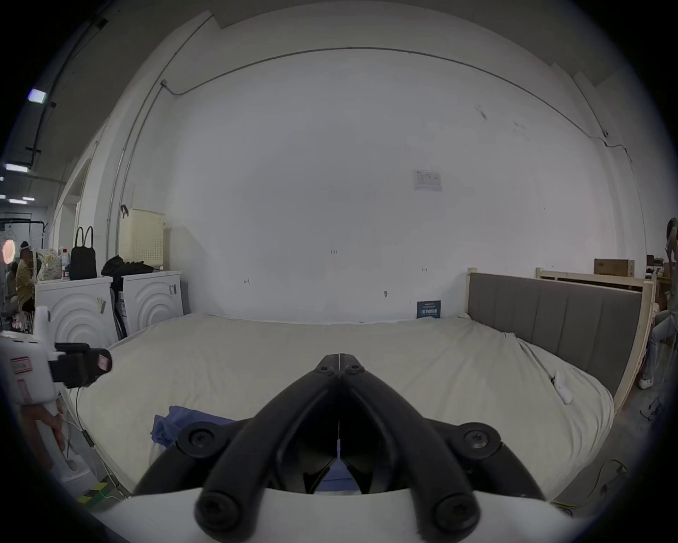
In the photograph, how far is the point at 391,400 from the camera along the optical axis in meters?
0.067

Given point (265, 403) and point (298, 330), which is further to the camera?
point (298, 330)

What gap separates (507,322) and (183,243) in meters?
2.339

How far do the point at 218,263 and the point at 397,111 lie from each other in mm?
1861

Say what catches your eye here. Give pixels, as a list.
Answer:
- grey headboard (551, 315)
- shirt (184, 418)

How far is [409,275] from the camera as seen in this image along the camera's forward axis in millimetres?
1289

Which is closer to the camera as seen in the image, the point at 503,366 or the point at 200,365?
the point at 503,366

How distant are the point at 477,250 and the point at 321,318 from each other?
1.233m

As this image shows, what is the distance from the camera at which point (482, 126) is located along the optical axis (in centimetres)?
116.7

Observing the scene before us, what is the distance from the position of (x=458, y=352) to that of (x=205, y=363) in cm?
100.2

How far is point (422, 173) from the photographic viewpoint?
1.248m

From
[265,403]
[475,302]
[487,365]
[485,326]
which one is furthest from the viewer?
[475,302]

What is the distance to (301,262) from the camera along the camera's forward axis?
52.54 inches

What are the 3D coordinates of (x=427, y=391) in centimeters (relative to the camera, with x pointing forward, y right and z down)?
(48.9, 26.3, 35.3)

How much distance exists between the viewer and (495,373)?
1.574ft

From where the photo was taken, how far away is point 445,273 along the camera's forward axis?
1.270 metres

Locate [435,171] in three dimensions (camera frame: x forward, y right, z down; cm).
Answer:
(123.9, 70.5, -73.4)

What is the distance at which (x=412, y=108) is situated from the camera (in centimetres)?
121.3
